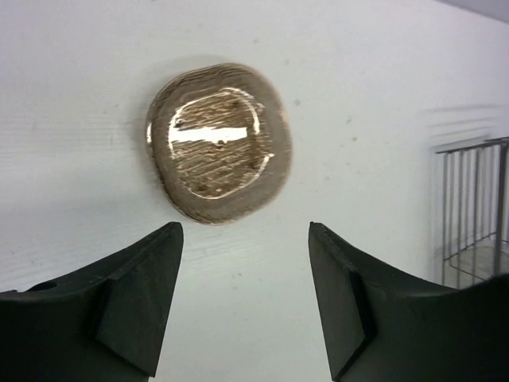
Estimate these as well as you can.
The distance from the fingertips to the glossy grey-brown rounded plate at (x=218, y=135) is 0.170 metres.
